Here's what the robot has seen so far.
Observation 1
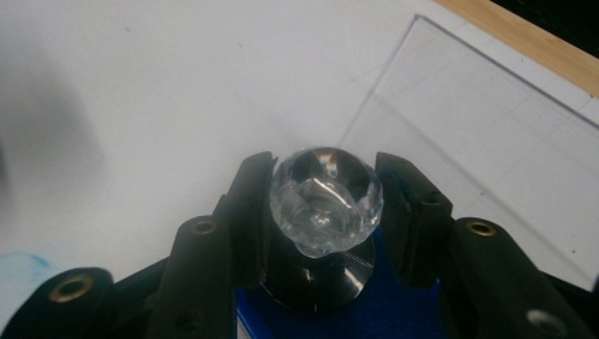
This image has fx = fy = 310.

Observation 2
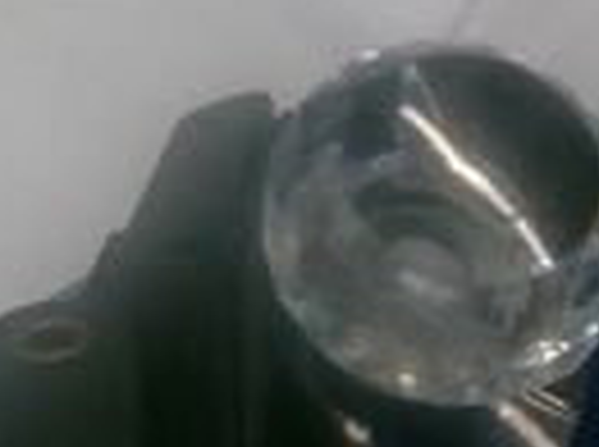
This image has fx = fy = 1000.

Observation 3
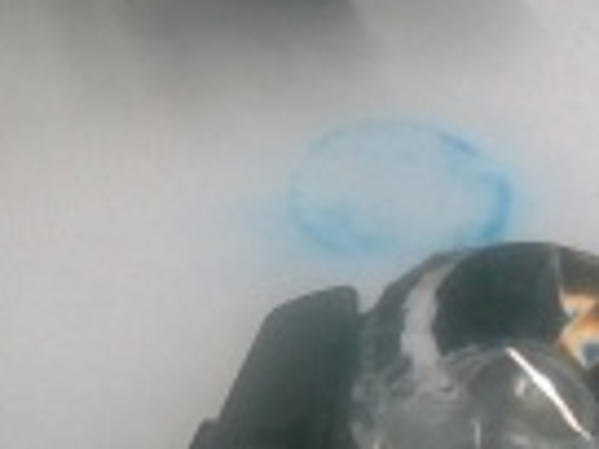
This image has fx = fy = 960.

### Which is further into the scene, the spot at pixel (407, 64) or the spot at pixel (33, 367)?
The spot at pixel (407, 64)

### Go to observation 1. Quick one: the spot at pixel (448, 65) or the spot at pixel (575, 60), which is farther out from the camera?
The spot at pixel (575, 60)

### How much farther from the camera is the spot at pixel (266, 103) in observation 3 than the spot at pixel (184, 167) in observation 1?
2.1 inches

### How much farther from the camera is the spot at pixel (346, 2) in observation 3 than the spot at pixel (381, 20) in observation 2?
2.7 inches

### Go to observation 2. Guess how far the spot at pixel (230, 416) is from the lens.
3.2 inches

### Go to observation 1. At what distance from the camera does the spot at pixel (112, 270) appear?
5.9 inches

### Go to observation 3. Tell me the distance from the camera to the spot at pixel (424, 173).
8.5 inches

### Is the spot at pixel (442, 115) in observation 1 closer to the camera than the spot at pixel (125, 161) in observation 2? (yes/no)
No

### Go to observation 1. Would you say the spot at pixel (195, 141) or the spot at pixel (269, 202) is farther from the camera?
The spot at pixel (195, 141)

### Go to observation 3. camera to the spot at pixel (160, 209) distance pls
8.4 inches

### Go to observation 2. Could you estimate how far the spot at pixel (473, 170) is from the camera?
3.4 inches

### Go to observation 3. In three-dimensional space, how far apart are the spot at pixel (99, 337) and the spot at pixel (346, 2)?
4.7 inches

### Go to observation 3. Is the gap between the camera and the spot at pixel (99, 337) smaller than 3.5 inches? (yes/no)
No

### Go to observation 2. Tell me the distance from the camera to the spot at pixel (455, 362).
3.3 inches

